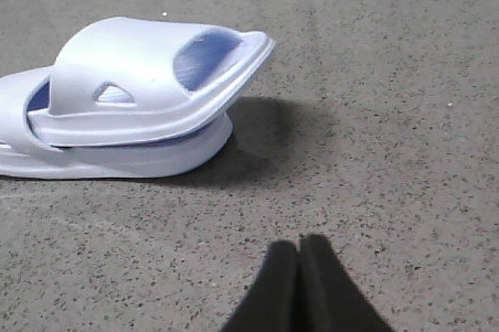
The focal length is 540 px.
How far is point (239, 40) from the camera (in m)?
0.354
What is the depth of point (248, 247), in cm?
30.8
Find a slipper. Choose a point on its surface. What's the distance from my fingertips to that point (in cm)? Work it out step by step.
Where the fingertips would meet: pixel (303, 278), depth ≈ 11.7 cm
Slipper: pixel (133, 82), depth ≈ 31.5 cm
Ahead = object depth − fingertip depth = 31.5 − 11.7 = 19.8 cm
Right of the fingertips ≈ -9.8 cm
Down from the fingertips ≈ -6.1 cm
Straight-line distance = √(ahead² + right² + down²) = √(19.8² + (-9.8)² + (-6.1)²) = 22.9 cm
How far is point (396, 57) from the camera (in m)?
0.444
